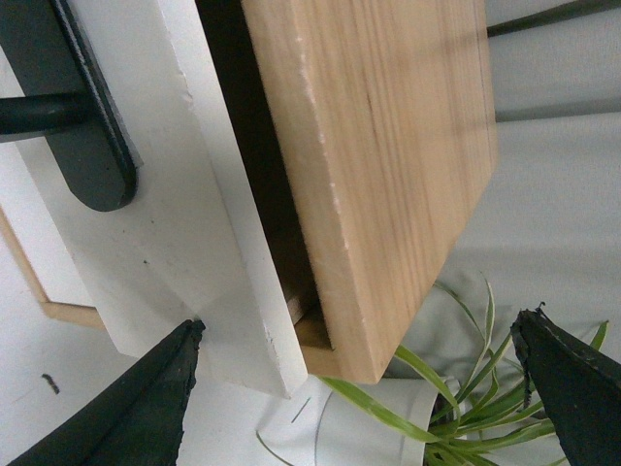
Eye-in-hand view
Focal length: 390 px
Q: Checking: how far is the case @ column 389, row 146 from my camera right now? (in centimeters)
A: 11.3
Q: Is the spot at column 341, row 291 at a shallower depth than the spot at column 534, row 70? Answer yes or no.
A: yes
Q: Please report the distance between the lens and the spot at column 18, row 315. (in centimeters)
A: 21.1
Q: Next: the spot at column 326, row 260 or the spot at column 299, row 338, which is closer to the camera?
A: spot at column 326, row 260
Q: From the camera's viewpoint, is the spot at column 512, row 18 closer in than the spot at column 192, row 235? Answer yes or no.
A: no
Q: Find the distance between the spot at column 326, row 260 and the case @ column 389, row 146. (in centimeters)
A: 4.3
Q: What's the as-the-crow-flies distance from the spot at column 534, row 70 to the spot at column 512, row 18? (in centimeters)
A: 4.2
